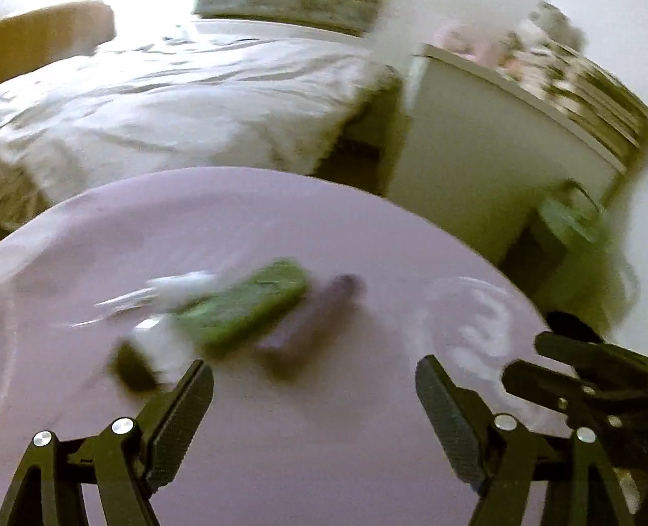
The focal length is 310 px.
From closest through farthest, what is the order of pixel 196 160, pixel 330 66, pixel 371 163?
pixel 196 160 < pixel 330 66 < pixel 371 163

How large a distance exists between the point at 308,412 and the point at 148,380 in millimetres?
88

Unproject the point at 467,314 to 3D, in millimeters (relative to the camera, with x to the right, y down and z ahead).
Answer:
(119, 41, 235)

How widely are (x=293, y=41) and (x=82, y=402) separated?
1.846 m

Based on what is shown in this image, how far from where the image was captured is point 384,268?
0.250 meters

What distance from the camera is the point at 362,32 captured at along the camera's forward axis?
1395 millimetres

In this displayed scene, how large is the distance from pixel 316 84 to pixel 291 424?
47.78 inches

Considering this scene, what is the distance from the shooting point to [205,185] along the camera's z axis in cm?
27.2

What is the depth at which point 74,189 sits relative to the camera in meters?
0.374

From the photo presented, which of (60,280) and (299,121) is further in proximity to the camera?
(299,121)

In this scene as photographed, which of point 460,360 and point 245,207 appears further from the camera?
point 245,207

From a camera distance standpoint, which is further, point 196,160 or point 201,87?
point 201,87

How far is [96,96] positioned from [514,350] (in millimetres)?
1344

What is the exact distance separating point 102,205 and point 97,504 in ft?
0.757

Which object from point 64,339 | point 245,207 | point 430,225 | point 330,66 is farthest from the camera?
point 330,66

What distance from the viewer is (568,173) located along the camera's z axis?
554 mm

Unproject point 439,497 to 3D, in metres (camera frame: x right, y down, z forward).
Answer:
(0.066, 0.129, 0.127)

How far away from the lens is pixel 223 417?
0.139m

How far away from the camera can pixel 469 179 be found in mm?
661

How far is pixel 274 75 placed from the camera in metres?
1.128

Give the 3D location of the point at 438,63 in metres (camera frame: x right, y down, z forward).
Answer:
(0.239, -0.417, 0.515)

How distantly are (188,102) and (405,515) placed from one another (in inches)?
30.36

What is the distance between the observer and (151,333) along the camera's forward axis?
0.511ft
